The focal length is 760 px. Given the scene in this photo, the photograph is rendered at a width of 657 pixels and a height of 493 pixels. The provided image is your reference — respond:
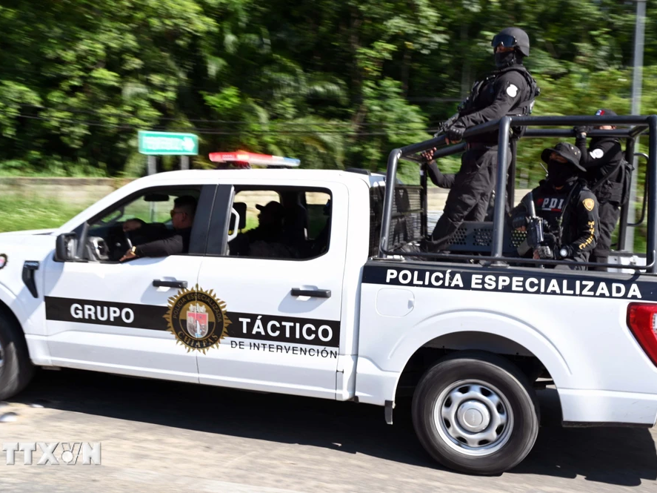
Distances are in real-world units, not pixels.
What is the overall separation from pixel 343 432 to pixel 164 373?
1.25 meters

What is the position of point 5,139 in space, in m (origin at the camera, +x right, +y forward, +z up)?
(-6.85, 15.95, 2.28)

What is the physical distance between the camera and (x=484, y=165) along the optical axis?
5.01 m

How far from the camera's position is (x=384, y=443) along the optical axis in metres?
4.89

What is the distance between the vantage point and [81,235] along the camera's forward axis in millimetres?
5067

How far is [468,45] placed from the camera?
1489cm

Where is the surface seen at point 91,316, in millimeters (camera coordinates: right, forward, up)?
(-1578, 5013, -468)

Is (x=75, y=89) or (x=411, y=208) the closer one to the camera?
(x=411, y=208)

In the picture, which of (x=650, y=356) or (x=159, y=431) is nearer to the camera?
(x=650, y=356)

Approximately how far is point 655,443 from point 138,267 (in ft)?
11.8

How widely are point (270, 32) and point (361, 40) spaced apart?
2.00 metres

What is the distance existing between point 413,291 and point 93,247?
2207 millimetres

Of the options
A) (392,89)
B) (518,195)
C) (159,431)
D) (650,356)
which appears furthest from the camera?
(392,89)

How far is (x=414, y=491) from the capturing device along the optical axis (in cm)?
409

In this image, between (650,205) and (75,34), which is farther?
(75,34)

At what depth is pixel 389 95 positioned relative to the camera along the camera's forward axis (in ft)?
47.0

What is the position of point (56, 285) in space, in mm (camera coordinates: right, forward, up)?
(-1839, 5092, -265)

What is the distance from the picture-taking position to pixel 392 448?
4813 mm

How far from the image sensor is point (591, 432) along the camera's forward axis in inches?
206

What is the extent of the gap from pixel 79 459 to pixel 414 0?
11.9 m

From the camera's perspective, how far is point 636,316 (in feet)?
13.0

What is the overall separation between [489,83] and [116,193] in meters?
2.64

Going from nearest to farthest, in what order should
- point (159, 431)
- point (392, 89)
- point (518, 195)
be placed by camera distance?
point (159, 431) < point (518, 195) < point (392, 89)
